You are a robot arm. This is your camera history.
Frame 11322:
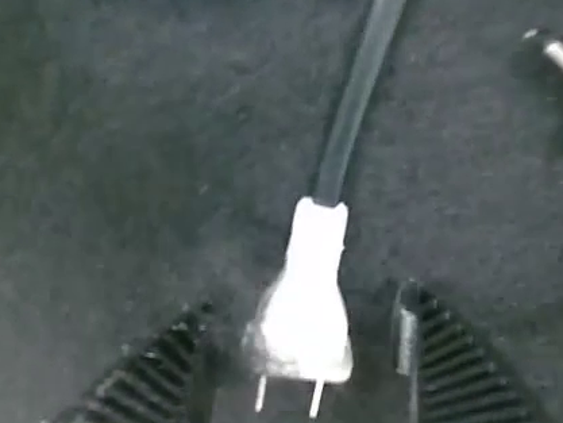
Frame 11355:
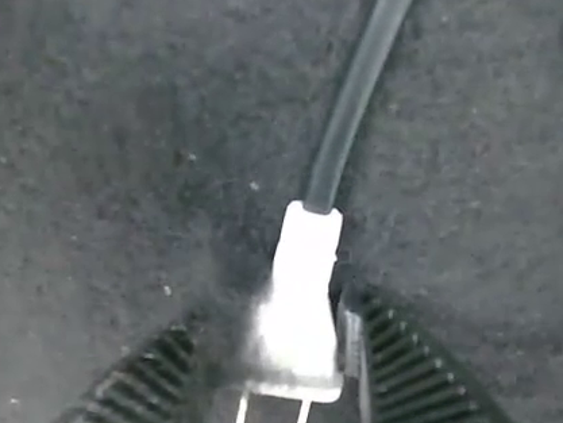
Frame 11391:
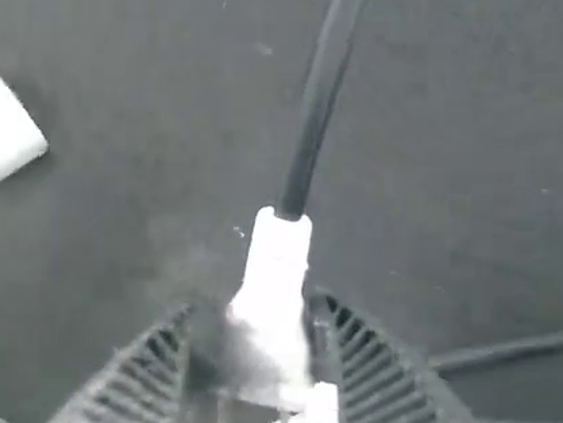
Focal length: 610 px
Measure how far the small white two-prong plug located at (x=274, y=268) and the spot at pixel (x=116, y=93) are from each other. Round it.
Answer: 0.18 meters
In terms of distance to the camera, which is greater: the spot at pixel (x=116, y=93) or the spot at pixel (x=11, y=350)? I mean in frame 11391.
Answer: the spot at pixel (x=116, y=93)
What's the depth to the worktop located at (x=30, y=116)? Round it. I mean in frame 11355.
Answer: 0.11 meters
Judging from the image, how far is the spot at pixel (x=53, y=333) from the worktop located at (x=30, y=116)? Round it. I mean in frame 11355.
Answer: 0.05 meters
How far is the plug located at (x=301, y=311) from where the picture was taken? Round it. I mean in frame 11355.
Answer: 0.12 meters
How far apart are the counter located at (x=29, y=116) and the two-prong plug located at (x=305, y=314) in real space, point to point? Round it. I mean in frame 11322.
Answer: 0.07 meters
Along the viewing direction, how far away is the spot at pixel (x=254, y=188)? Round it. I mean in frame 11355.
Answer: 0.11 meters
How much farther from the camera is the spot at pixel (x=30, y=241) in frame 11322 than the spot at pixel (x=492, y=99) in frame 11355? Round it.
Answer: 0.04 meters
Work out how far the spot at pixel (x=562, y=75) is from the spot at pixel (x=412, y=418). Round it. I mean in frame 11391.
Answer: 0.21 meters
